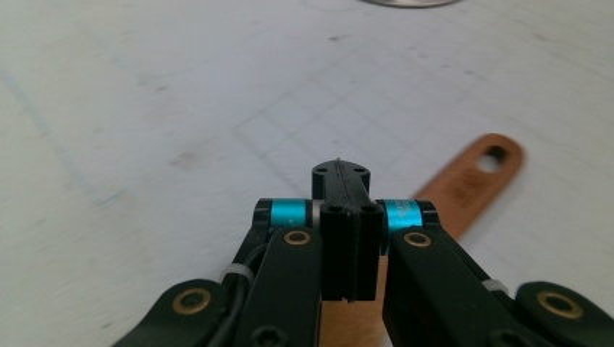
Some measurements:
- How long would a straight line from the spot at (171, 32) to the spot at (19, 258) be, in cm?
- 15.5 centimetres
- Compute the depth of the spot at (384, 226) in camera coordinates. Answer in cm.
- 7.5 centimetres
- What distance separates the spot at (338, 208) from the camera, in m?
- 0.072 metres
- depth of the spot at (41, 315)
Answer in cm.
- 11.1 centimetres
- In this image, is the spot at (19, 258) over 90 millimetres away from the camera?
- yes
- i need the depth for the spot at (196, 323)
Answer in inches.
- 1.8 inches
